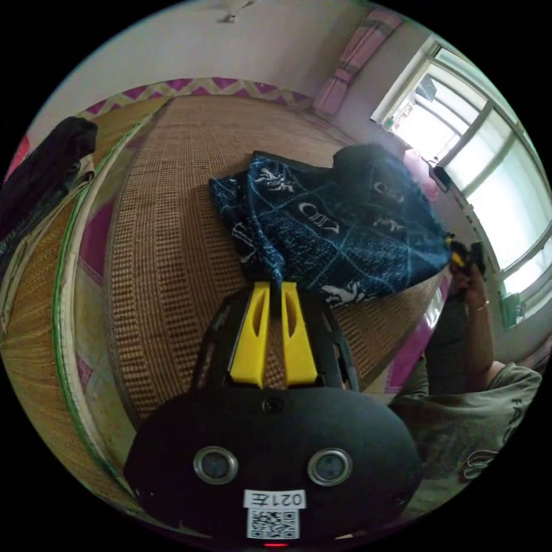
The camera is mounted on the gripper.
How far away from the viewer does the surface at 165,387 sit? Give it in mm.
137 millimetres
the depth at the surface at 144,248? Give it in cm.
19 centimetres
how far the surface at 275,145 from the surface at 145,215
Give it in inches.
20 inches
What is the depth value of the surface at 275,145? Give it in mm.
474 millimetres
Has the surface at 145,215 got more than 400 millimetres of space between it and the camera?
Nope
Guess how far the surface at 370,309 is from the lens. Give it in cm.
29 centimetres
